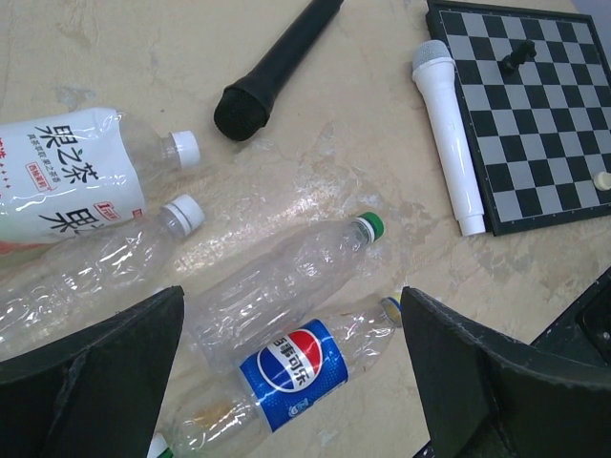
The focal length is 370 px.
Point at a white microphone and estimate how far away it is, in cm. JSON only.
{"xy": [449, 133], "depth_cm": 42.5}
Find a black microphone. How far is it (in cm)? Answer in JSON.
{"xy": [277, 67], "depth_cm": 36.8}
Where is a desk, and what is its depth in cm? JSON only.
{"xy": [325, 143], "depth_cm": 40.5}
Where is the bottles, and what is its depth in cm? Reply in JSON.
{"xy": [286, 277], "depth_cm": 29.5}
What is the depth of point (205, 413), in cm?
27.9
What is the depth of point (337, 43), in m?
0.440
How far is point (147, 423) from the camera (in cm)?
11.2
